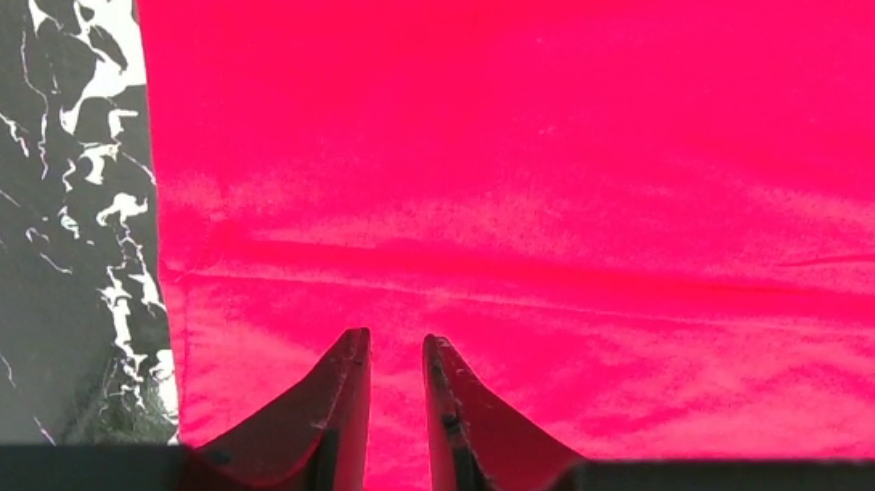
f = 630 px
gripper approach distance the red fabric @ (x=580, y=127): 0.072 m.
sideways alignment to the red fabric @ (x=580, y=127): 0.054 m to the right.
